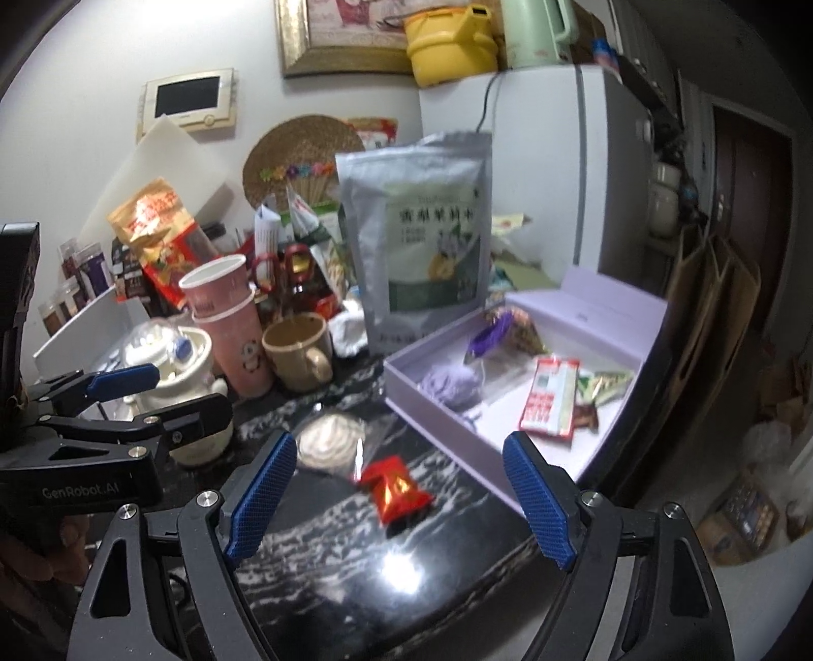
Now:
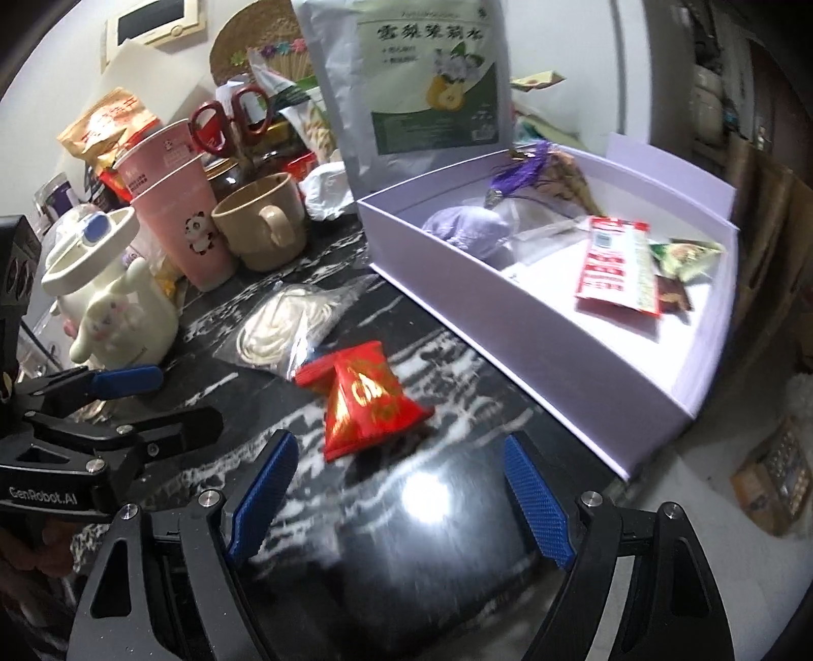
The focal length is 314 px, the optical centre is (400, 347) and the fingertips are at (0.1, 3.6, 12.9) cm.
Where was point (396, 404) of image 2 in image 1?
[416, 493]
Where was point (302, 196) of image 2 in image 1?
[330, 335]
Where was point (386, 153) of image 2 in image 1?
[395, 311]
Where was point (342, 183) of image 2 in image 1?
[360, 327]
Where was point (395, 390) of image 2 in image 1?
[414, 485]
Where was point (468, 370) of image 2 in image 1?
[451, 473]
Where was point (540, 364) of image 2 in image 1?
[491, 472]
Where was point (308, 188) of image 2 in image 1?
[335, 330]
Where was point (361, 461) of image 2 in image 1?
[394, 525]
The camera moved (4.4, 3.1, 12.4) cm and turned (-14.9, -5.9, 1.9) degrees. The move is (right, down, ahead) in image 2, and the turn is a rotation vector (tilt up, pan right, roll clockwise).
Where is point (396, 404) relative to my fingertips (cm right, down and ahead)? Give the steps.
Same point in image 1: (416, 493)
Lens distortion: small
Without the rotation = (416, 493) rotated by (14.9, 5.9, -1.9) degrees = (450, 402)
Parallax in x = 450 - 396 = 54 px
Pixels from centre = 450 - 400 = 50 px
Depth = (focal length * move right - pixels from centre * move ahead) / parallax = (314 * 4.4 - 50 * 12.4) / 54 = (1381.6 - 620) / 54 = 761.6 / 54 = 14.1 cm
Right of the camera = (x - centre x) * depth / focal length = (396 - 400) * 14.1 / 314 = -0.2 cm
Down from the camera = (y - centre y) * depth / focal length = (404 - 347) * 14.1 / 314 = 2.6 cm
From the fingertips = (right, down, depth) - fingertips = (-0.2, 2.6, 14.1) - (0.1, 3.6, 12.9) = (-0.3, -1.0, 1.2) cm
Between the fingers? maybe
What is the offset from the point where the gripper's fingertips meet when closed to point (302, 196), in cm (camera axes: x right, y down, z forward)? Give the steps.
Same point in image 1: (330, 335)
Lens distortion: too large to triangulate
Estimated depth ≈ 27.3 cm
Right of the camera ≈ -9.7 cm
Down from the camera ≈ -14.8 cm
From the fingertips = (right, down, depth) - fingertips = (-9.7, -14.8, 27.3) - (0.1, 3.6, 12.9) = (-9.8, -18.4, 14.4) cm
Between the fingers? no
